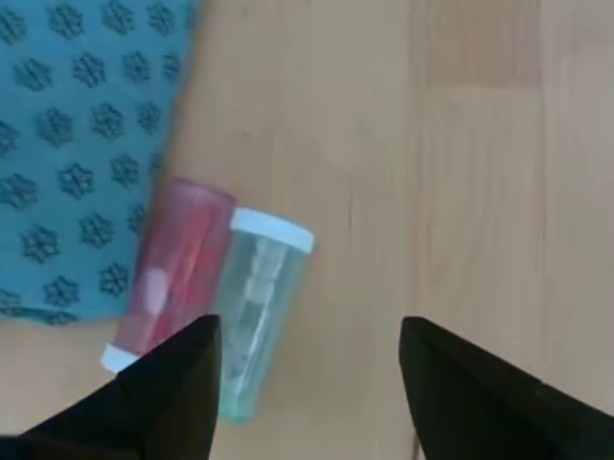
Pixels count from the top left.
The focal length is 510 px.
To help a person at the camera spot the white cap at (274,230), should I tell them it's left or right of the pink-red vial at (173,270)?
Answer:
Right
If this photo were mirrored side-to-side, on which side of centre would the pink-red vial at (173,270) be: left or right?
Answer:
Right
